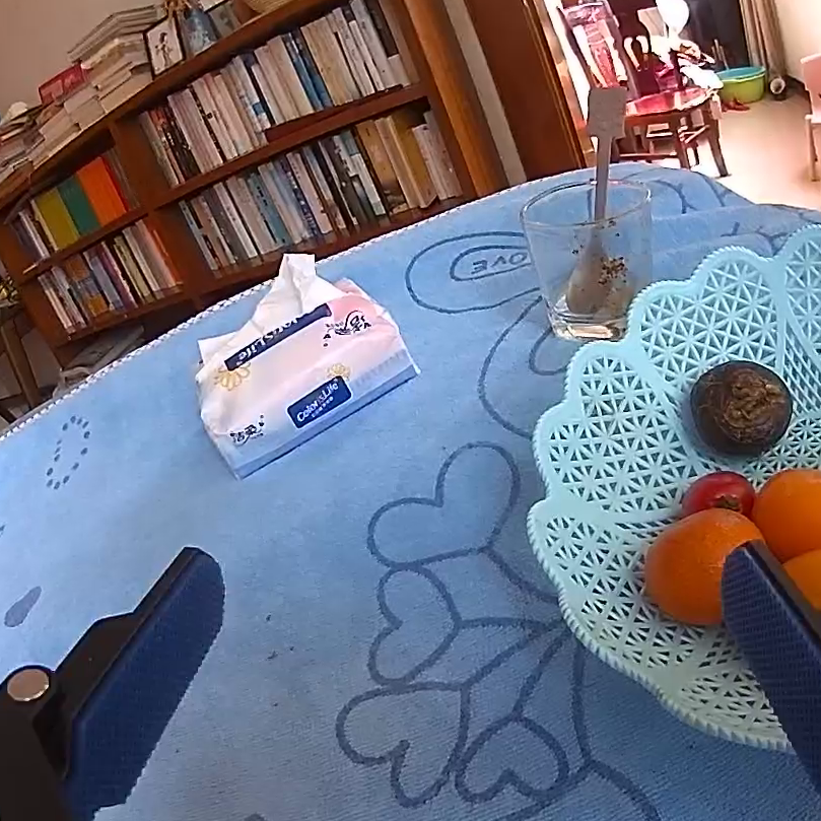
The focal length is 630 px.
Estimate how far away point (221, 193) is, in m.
1.400
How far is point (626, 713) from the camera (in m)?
0.171
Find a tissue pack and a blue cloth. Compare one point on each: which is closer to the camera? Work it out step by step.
Tissue pack: at (317, 350), depth ≈ 34.8 cm
Blue cloth: at (396, 767), depth ≈ 17.9 cm
Depths: 17.9 < 34.8
Closer to the camera: blue cloth
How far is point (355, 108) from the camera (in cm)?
114.3
